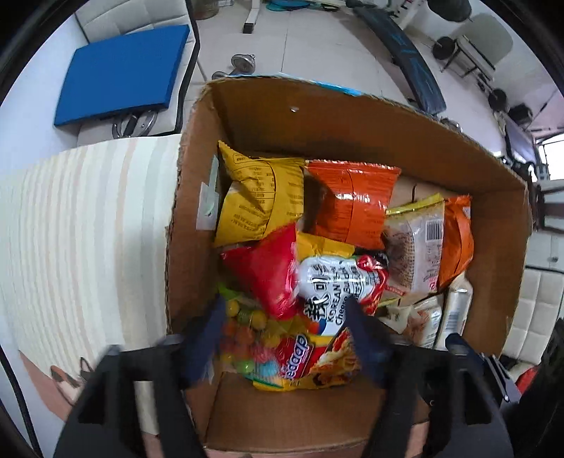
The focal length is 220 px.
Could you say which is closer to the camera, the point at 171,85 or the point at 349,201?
the point at 349,201

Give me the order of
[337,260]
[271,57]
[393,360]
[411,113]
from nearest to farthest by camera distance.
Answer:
1. [393,360]
2. [411,113]
3. [337,260]
4. [271,57]

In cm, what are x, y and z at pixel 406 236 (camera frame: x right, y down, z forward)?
(11.2, 0.0, 17.2)

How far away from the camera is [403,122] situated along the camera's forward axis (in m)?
0.105

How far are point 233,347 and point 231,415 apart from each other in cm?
6.8

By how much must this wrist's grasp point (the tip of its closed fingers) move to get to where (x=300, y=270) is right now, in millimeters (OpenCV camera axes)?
(14, -9, 32)

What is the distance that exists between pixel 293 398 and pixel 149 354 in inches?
6.79

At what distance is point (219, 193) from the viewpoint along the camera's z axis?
6.02 inches

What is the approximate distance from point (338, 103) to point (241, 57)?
3.424 feet

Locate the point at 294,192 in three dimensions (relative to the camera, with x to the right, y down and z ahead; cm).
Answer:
(0.9, -3.1, 14.9)

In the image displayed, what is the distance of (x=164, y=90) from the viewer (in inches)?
15.37

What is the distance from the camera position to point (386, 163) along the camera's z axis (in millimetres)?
172

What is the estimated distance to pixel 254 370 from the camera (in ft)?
0.555

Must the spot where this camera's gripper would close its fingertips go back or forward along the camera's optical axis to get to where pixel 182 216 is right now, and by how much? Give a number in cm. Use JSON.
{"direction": "back", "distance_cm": 3.1}

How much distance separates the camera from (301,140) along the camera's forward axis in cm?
14.9

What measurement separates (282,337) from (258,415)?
0.082 m

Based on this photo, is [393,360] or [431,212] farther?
[431,212]

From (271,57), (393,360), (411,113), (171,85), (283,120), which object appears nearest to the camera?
(393,360)

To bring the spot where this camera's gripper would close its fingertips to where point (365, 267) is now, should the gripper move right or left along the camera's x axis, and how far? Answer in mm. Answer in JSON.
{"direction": "right", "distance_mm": 71}

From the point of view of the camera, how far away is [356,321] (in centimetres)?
9.1

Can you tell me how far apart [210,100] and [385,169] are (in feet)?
0.457

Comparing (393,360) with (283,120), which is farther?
(283,120)

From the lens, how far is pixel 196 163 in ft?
0.344

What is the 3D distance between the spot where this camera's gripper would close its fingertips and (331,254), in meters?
0.062

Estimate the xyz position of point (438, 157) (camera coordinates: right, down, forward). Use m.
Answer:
(0.131, -0.067, 0.137)

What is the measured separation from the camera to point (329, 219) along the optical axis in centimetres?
16.4

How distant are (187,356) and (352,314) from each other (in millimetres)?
77
